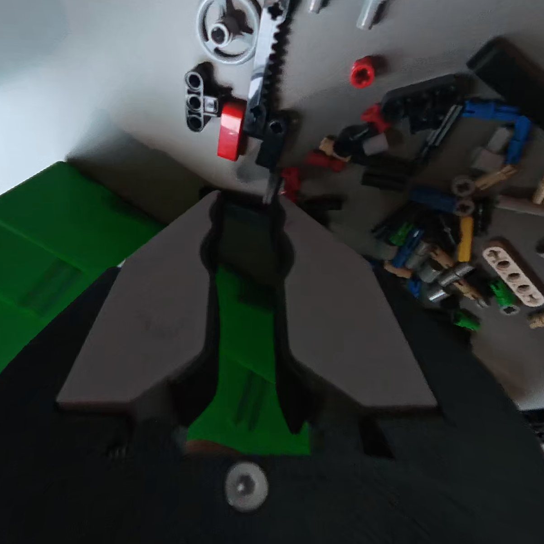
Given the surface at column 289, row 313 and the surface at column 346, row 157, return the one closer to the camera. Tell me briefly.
The surface at column 289, row 313 is in front.
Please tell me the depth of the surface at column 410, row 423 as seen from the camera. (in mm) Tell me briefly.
Roughly 66 millimeters from the viewpoint.
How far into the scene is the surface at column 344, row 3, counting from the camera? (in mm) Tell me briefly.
Roughly 103 millimeters.
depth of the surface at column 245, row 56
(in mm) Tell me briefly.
About 117 millimeters.
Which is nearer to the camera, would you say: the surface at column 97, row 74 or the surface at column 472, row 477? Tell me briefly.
The surface at column 472, row 477 is nearer.
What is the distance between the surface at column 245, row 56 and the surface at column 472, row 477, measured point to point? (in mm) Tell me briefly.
My estimate is 125 millimeters.
